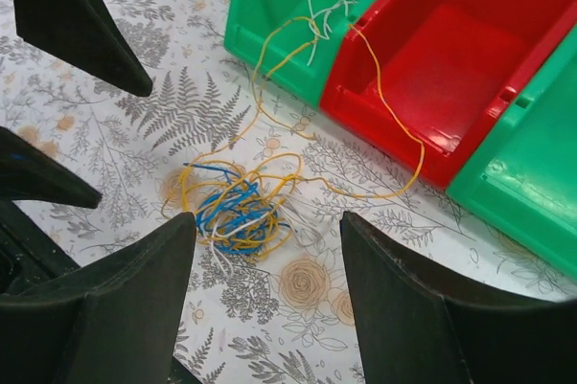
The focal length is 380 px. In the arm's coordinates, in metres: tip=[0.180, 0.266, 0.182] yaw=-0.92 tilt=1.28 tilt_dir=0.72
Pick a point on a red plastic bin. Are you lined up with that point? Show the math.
Red plastic bin: pixel (463, 30)
Where the gripper would land if lowered vertically: (322, 277)
Gap right in the image ≈ 0.143 m
Gap up in the image ≈ 0.216 m
Image right, in the arm's axes = (cos(yaw), sin(yaw)) = (cos(-0.92), sin(-0.92)) = (0.606, -0.796)
Image up, in the arm's axes = (-sin(yaw), cos(yaw)) = (0.796, 0.606)
Move = gap right * image right + gap up * image up = 0.143 * (0.606, -0.796) + 0.216 * (0.796, 0.606) = (0.259, 0.017) m
Goal = tip + move = (0.180, 0.266) + (0.259, 0.017) = (0.439, 0.283) m
Length of the move = sqrt(0.259^2 + 0.017^2) = 0.260 m
Lined up (within 0.02 m)? 0.260 >= 0.02, so no
